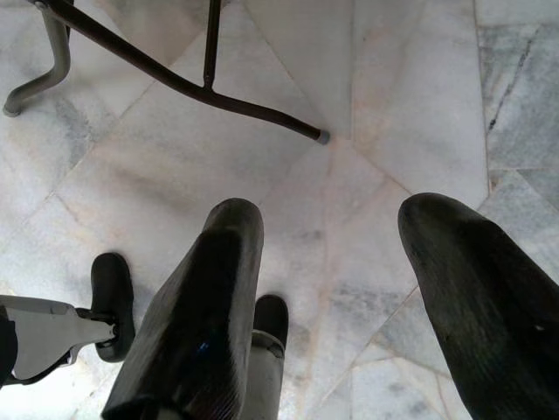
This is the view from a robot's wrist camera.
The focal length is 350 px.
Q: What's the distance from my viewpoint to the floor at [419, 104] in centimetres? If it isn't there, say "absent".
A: 67 cm
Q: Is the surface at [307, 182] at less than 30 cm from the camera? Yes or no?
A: no
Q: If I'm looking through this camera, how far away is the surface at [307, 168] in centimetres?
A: 66 cm
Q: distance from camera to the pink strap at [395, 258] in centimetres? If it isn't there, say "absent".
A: absent
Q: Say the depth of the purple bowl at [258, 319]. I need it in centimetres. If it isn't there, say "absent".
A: absent
